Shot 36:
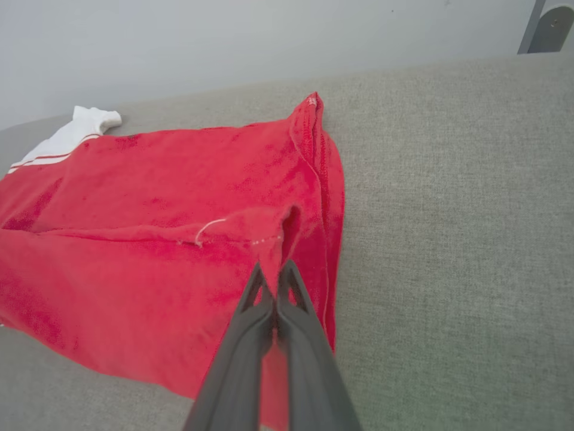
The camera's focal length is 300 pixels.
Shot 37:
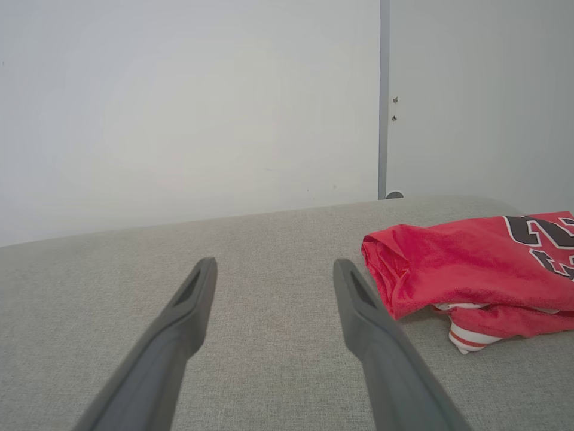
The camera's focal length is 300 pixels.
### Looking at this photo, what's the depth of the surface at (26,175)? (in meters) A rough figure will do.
I'd estimate 0.69m.

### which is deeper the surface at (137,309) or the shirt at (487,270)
The surface at (137,309) sits farther back.

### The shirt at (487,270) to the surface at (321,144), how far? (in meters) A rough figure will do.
Looks like 0.48m.

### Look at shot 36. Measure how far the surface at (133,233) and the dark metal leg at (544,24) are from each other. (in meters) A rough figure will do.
I get 0.57m.

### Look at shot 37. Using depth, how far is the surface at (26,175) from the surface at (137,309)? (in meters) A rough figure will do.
Straight line: 0.62m.

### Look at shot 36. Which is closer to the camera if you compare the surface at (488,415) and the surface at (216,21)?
Going with the surface at (488,415).

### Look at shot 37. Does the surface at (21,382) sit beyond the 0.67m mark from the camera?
No

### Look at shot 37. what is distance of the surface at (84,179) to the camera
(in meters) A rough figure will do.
About 0.70m from the camera.

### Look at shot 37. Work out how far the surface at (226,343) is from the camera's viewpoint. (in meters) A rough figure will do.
Maybe 0.27m.

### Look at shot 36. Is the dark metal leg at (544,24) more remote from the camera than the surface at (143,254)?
Yes

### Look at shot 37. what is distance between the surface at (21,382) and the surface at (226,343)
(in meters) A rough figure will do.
Straight line: 0.22m.

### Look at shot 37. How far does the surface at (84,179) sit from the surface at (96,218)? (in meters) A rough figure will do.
Best guess: 0.10m.

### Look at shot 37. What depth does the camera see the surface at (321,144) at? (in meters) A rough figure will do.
It's 0.69m away.

